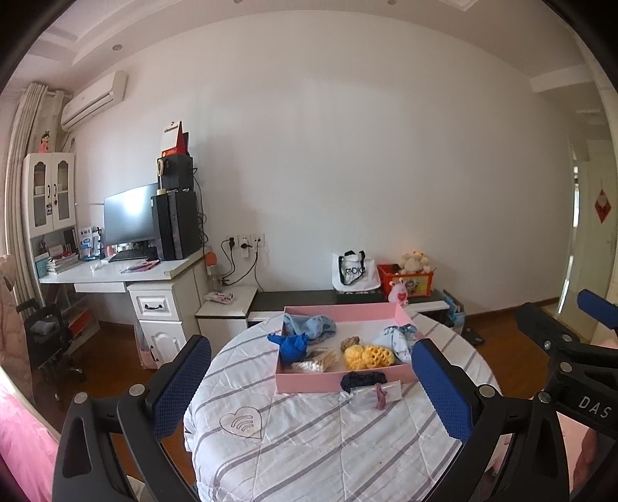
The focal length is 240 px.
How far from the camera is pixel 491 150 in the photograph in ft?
4.488

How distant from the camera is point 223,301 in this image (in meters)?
1.367

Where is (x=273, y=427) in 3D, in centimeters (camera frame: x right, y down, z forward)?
(-5.8, 23.9, 30.9)

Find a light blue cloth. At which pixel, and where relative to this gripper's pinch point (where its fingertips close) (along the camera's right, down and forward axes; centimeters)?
(311, 326), offset (0.1, 8.7, 38.7)

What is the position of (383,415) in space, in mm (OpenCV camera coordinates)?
(115, 230, 323)

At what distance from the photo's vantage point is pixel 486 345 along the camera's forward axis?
1.496 metres

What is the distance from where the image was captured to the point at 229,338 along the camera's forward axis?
132.3 centimetres

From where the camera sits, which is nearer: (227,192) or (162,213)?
(162,213)

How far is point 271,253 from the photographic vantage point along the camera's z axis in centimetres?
157.2

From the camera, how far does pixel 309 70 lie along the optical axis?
1210mm

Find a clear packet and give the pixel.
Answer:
(373, 396)

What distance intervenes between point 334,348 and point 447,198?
153.5 cm

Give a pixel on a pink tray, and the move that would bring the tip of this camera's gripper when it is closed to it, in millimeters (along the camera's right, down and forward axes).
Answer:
(336,379), offset (42, 147, 246)

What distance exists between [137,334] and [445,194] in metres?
2.338

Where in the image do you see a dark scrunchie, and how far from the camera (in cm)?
[363,379], 35.7 cm

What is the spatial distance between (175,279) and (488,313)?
8.218 feet

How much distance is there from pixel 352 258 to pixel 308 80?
124.5cm

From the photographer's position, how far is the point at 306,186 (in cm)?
145.6

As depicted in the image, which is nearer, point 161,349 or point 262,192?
point 161,349

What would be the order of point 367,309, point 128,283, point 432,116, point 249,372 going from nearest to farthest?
point 249,372 → point 367,309 → point 128,283 → point 432,116

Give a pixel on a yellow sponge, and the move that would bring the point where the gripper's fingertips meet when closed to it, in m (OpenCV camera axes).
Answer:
[369, 356], offset (0.105, 0.119, 0.275)

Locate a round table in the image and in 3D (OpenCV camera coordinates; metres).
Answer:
[309,444], at (-0.002, 0.247, 0.278)

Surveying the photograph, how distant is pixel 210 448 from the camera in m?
0.257
